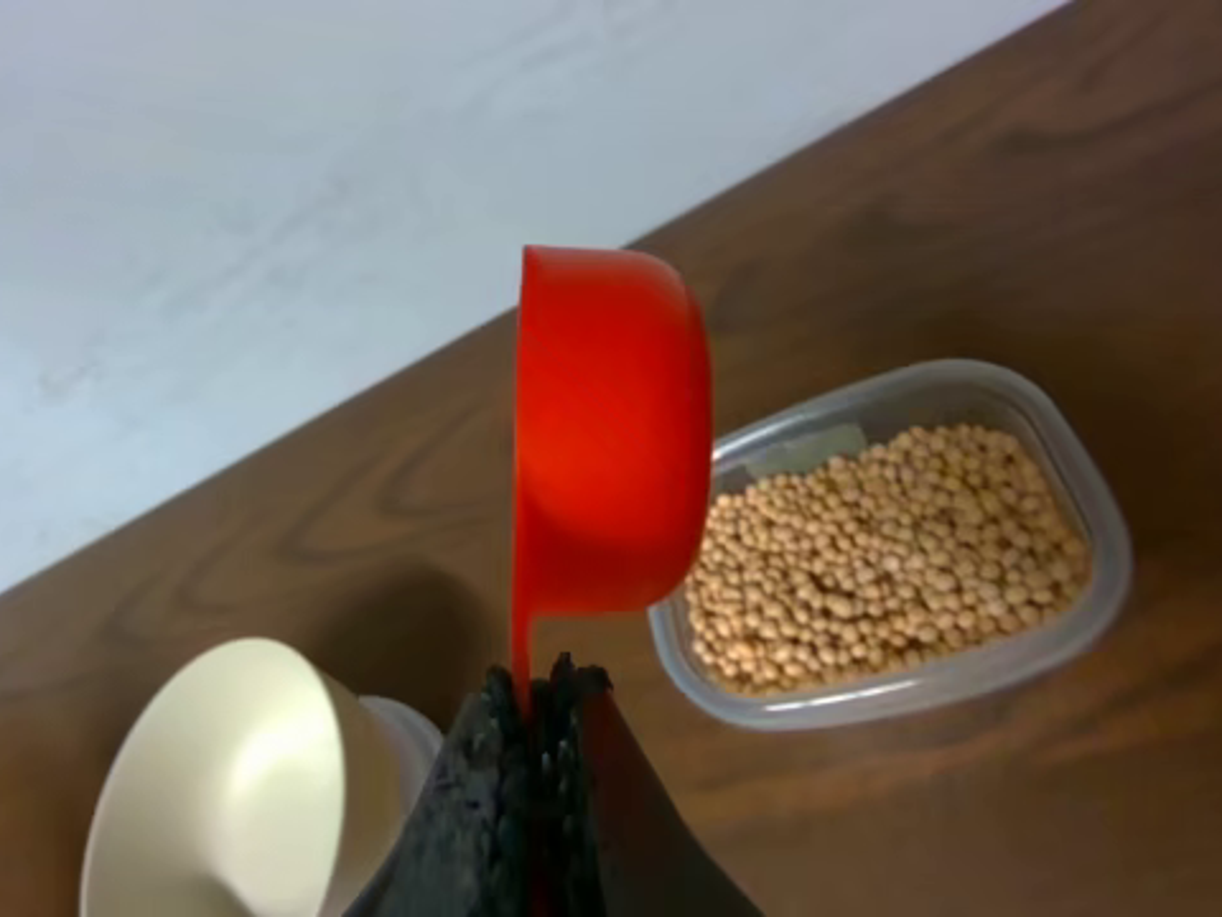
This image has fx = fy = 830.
[request] Give me a length estimate for the red plastic measuring scoop. (Unit: mm) Digits only.
[reply] 46
[request] Give me the depth of the red plastic measuring scoop. (Unit: mm) Digits only.
[reply] 97
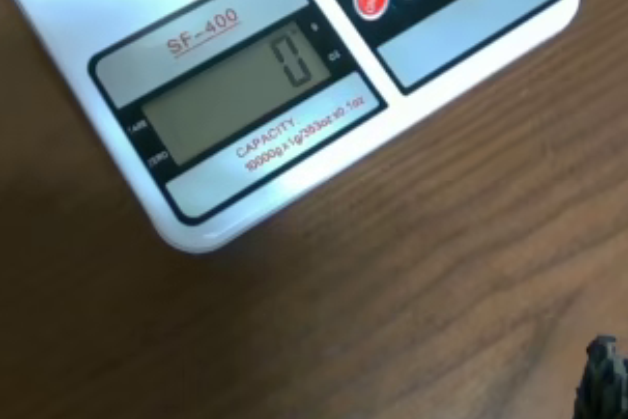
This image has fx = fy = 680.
[request] Give me a length estimate for the grey display at x=266, y=75. (Unit: mm) Digits only.
[reply] 51
[request] Give me the depth of the white scale. (Unit: mm) Digits only.
[reply] 195
